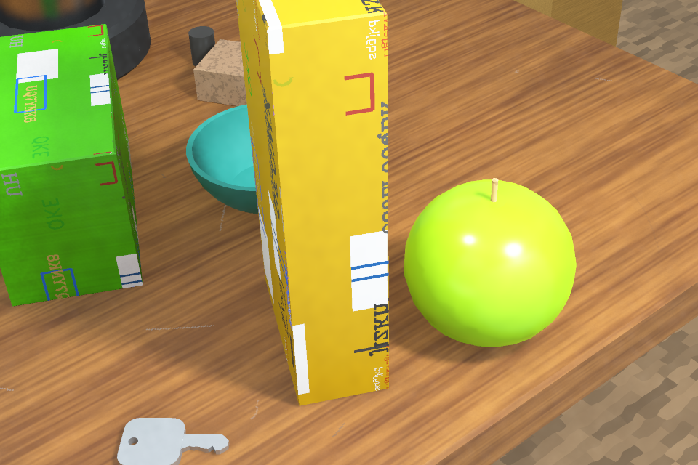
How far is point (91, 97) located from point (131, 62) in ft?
0.559

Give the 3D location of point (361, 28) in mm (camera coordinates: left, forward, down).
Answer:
(-4, 323, -64)

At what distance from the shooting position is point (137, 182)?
550mm

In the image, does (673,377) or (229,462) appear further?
(673,377)

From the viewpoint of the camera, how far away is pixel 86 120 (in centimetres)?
45.7

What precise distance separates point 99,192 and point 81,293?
0.190 feet

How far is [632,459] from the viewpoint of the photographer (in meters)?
1.274

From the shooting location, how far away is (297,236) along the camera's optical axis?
36.7 centimetres

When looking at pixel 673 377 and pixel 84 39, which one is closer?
pixel 84 39

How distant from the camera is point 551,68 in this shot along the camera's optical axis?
0.633 metres

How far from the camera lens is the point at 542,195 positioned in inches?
20.89

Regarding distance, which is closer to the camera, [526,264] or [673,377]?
[526,264]

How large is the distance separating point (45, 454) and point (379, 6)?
221 millimetres

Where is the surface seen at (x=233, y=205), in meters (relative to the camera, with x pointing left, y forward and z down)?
(0.057, 0.506, -0.013)

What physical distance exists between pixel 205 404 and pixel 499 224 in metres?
0.141

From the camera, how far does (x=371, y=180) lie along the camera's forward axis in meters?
0.360

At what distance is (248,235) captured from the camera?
1.679ft

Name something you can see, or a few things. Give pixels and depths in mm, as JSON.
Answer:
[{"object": "cap", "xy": [201, 42], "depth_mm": 633}, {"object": "key", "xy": [163, 442], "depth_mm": 405}]
